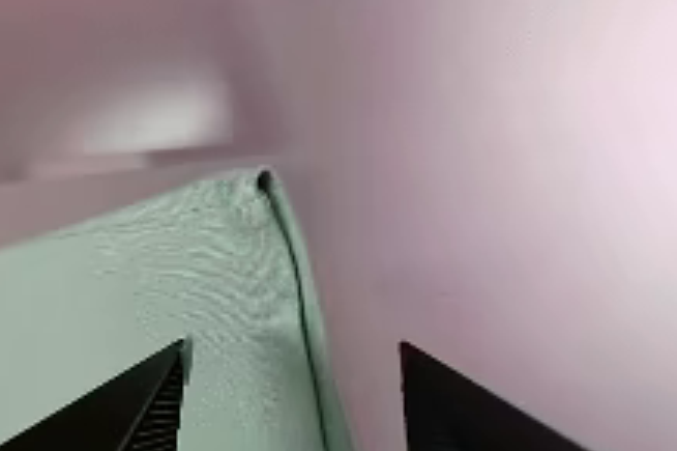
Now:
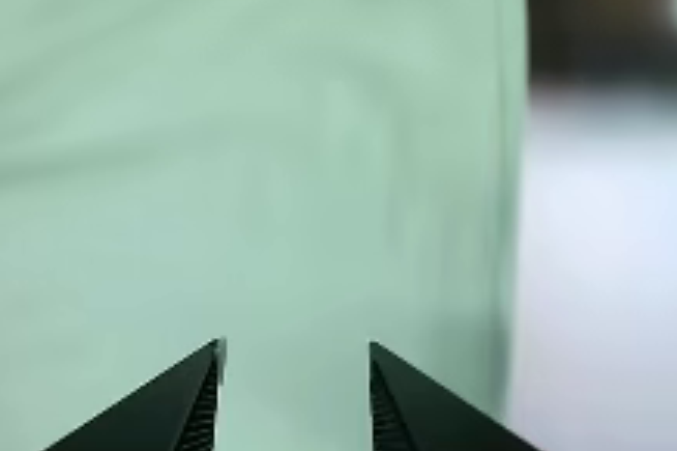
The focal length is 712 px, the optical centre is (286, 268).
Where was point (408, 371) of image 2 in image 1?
on the gripper
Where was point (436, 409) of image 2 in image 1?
on the gripper
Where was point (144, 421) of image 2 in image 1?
on the gripper
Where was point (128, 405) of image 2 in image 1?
on the gripper
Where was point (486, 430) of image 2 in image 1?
on the gripper
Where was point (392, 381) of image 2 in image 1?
on the gripper
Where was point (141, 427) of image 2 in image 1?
on the gripper
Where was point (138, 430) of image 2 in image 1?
on the gripper
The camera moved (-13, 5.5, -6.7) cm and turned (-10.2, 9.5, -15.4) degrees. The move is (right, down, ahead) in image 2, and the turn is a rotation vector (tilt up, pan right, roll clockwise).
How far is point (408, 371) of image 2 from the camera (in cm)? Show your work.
Match in image 1: it moves with the camera, so can't triangulate
Depth ≈ 15.0 cm
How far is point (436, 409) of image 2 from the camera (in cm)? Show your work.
Match in image 1: it moves with the camera, so can't triangulate
Depth ≈ 13.0 cm
